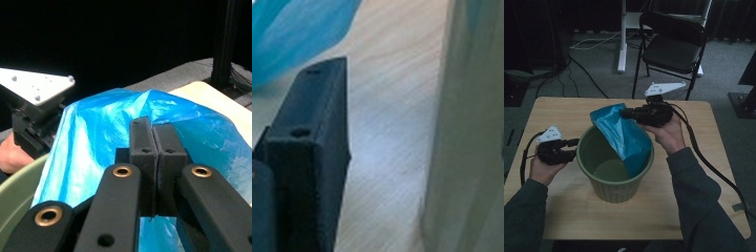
Prompt: Based on this photo, what's the distance between pixel x=487, y=118 and pixel x=418, y=56? Give it in centimeters. No need to be exact.
Response: 18

Prompt: I'd like the distance from the camera to pixel x=487, y=118. Give it in centimeters. No need to be exact.
Response: 14

Prompt: depth of pixel x=469, y=224
Give it in centimeters. No need to be exact.
Response: 18

Prompt: I need to know which is nearer the camera, pixel x=314, y=127 or pixel x=487, y=96.
Response: pixel x=314, y=127

Prompt: How far is pixel x=469, y=224 to pixel x=306, y=98? Give it in centimeters. No need to be exact.
Response: 11

Prompt: Is pixel x=418, y=56 nearer to the point the photo was taken from than pixel x=306, y=98?
Response: No.

Prompt: I'd like the distance from the camera to pixel x=416, y=9. Give it in centimeters. No need to be exact.
Response: 35

